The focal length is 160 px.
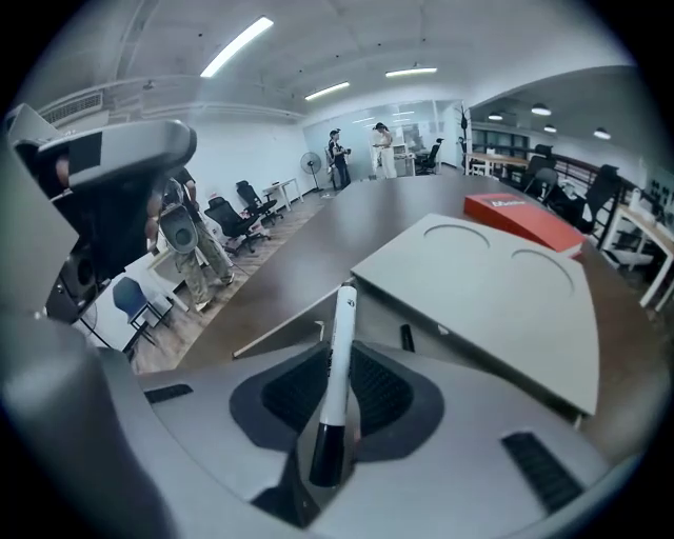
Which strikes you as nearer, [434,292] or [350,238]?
[434,292]

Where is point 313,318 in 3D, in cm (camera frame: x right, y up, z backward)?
(-2.7, -5.4, -15.8)

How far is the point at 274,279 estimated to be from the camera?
10.49 inches

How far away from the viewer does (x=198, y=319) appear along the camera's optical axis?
53.95 inches

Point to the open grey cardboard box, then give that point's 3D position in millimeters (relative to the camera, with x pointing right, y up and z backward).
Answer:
(478, 284), at (111, -15, -102)

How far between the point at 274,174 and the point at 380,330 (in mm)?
4746

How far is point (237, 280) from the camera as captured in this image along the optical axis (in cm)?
177.4

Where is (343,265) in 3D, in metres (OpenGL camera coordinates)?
(0.007, 0.001, -0.254)

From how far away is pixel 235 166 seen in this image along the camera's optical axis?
2.70 m

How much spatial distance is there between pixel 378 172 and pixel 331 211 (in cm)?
463.3

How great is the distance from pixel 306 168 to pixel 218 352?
5.88m

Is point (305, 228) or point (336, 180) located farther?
point (336, 180)

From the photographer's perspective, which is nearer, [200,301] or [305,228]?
[305,228]

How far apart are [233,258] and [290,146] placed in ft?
13.02

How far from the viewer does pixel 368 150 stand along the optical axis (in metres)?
4.14

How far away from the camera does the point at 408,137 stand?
3.60 m

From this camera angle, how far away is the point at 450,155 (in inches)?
145.57

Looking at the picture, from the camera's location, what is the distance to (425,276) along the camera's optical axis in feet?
0.41
